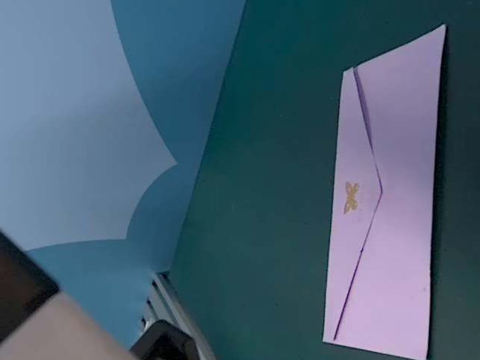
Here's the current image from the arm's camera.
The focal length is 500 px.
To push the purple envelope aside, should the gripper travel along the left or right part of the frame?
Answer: right
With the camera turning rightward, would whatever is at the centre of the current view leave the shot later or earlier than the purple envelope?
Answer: earlier
